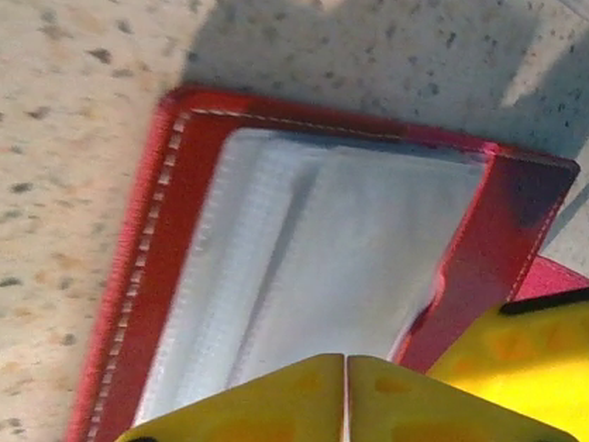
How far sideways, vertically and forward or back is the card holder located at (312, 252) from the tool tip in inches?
0.3 left, 0.5 up, 0.8 forward
